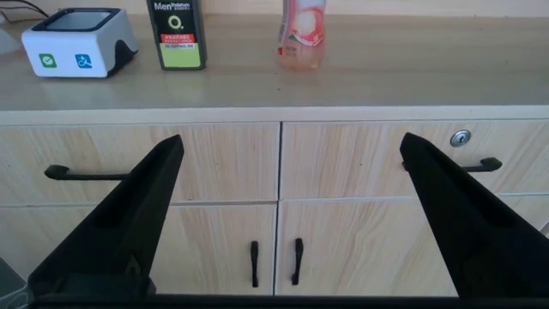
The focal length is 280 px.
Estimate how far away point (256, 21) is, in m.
0.598
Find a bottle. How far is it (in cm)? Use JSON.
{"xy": [302, 34], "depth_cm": 35.4}
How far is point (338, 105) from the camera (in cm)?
31.5
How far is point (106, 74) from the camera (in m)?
0.362
